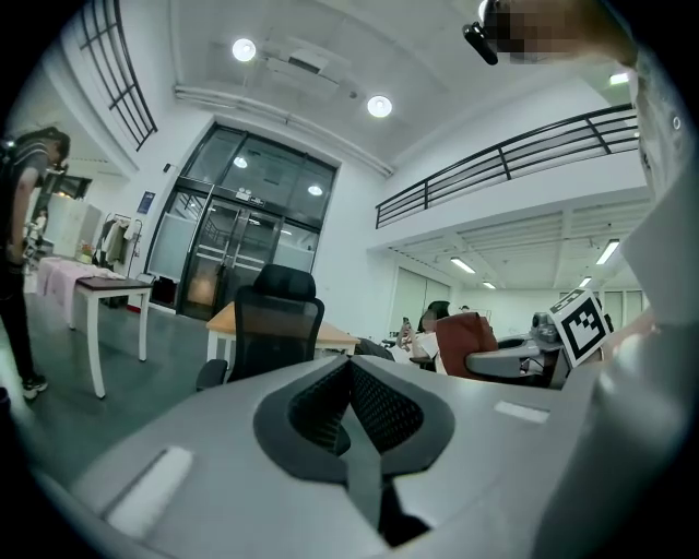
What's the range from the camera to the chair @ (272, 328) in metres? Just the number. 0.8
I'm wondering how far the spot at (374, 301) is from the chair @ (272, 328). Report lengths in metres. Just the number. 3.4
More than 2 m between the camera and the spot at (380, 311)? yes
